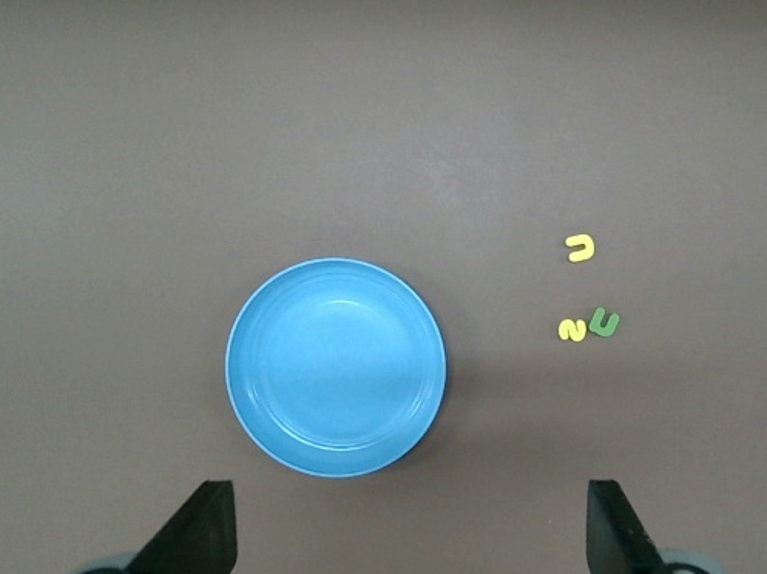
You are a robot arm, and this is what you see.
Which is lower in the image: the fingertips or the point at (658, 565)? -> In the image, the point at (658, 565) appears lower than the fingertips.
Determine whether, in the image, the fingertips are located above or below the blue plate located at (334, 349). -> The fingertips appear below the blue plate located at (334, 349) in the image.
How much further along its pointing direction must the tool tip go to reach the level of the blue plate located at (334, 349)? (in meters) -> 0.388 meters more.
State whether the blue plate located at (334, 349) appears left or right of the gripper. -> My answer: left.
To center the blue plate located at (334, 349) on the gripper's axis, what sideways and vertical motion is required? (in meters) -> Shift 0.099 meters left and 0.048 meters down.
